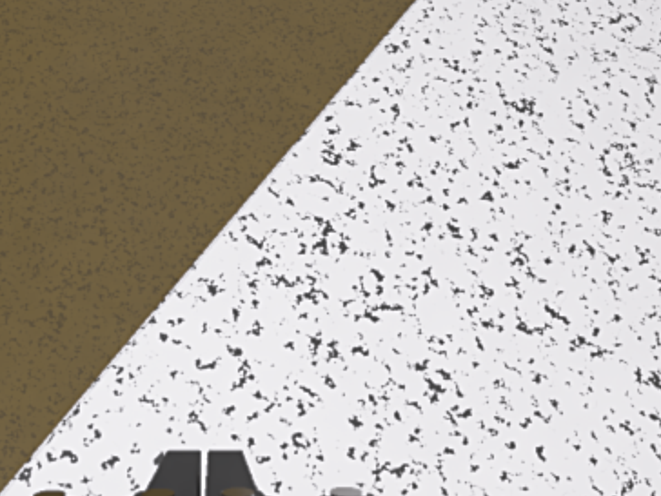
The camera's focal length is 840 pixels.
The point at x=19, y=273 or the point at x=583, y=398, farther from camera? Farther: the point at x=19, y=273
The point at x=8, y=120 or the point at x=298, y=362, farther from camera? Farther: the point at x=8, y=120
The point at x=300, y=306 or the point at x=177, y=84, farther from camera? Farther: the point at x=177, y=84
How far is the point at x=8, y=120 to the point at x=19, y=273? 12.5 inches or so.
